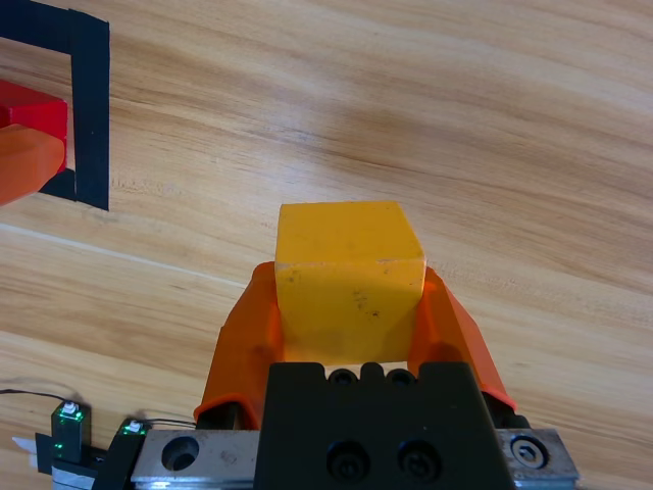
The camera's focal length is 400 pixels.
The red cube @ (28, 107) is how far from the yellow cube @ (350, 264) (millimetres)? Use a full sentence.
From the yellow cube @ (350, 264) to the red cube @ (28, 107) it is 178 mm.
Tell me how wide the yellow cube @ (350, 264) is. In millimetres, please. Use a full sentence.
To fit around the yellow cube @ (350, 264), the fingers should spread 44 mm.
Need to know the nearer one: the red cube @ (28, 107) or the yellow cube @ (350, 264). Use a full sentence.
Checking the red cube @ (28, 107) against the yellow cube @ (350, 264), the one with less depth is the yellow cube.
